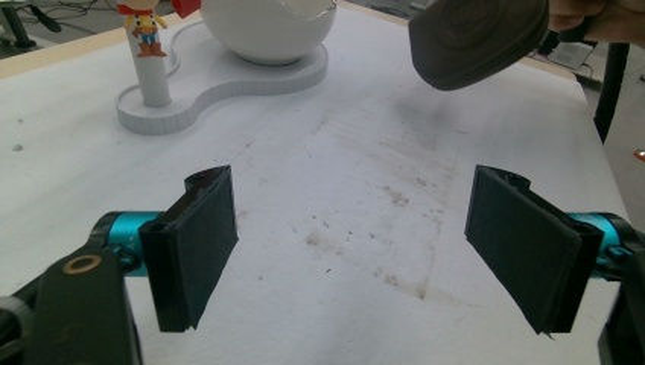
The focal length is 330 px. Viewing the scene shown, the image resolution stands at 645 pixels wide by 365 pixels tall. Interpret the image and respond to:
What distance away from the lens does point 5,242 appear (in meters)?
0.169

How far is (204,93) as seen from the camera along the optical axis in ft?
0.923

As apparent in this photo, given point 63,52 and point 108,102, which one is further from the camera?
point 63,52

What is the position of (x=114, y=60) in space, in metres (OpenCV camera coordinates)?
(-0.204, -0.120, 0.321)

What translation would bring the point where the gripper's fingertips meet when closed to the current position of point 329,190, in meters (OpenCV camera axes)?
(-0.005, -0.002, 0.122)

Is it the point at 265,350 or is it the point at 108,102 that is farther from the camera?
the point at 108,102

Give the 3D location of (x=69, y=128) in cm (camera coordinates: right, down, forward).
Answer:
(-18.6, -4.0, 24.0)

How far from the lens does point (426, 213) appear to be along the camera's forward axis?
0.769 feet

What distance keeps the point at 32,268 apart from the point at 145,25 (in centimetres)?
14.3

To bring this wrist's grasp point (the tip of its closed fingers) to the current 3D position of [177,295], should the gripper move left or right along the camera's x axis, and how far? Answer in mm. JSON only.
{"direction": "left", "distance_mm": 40}

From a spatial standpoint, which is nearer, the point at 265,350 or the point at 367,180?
the point at 265,350

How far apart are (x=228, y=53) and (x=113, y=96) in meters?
0.118

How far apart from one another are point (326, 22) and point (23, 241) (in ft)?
0.913

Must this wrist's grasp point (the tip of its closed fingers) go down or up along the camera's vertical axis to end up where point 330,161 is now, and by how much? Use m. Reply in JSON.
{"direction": "up", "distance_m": 0.024}

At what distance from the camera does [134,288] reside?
0.163 meters

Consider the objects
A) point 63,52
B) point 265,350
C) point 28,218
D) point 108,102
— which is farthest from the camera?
point 63,52

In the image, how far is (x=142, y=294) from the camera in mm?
161

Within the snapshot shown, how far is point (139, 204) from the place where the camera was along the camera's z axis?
200 mm

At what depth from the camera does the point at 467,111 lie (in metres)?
0.362

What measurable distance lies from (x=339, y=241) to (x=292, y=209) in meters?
0.038

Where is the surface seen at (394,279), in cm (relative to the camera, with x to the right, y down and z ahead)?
(4.2, 5.6, 19.1)

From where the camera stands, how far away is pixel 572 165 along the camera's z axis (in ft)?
1.040

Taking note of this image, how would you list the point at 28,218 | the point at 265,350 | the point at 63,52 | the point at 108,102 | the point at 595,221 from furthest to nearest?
the point at 63,52 → the point at 108,102 → the point at 28,218 → the point at 265,350 → the point at 595,221

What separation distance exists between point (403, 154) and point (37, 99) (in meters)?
0.298

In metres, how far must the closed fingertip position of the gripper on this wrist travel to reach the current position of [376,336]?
0.088

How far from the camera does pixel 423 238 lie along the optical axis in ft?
0.713

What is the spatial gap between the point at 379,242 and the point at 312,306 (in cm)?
6.2
